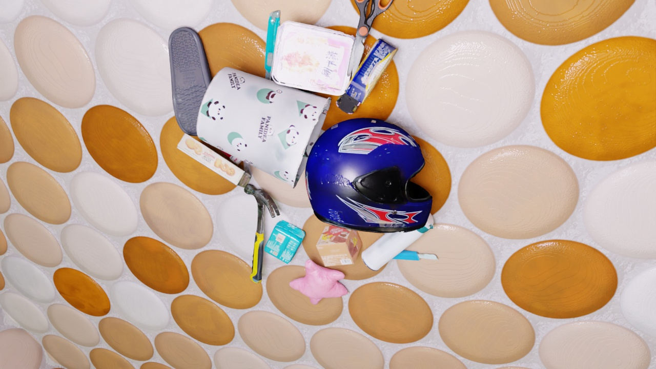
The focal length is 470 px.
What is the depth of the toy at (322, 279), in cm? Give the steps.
Edges: (305, 261), (347, 294)
Actual span across the view ≈ 16.3 cm
Span in pixels = √((347 - 305)² + (294 - 261)²) = 53 px
Depth = focal length × actual span / span in pixels = 470 × 16.3 / 53 = 144.5 cm
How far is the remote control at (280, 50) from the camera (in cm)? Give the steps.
Edges: (284, 21), (281, 86)
Actual span across the view ≈ 15.3 cm
Span in pixels = √((284 - 281)² + (86 - 21)²) = 65 px
Depth = focal length × actual span / span in pixels = 470 × 15.3 / 65 = 110.6 cm
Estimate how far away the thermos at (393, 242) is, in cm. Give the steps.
Edges: (366, 265), (431, 214)
Actual span across the view ≈ 22.3 cm
Span in pixels = √((431 - 366)² + (265 - 214)²) = 83 px
Depth = focal length × actual span / span in pixels = 470 × 22.3 / 83 = 126.3 cm
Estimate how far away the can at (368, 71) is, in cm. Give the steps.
Edges: (388, 43), (353, 98)
Actual span across the view ≈ 14.0 cm
Span in pixels = √((388 - 353)² + (98 - 43)²) = 65 px
Depth = focal length × actual span / span in pixels = 470 × 14.0 / 65 = 101.2 cm
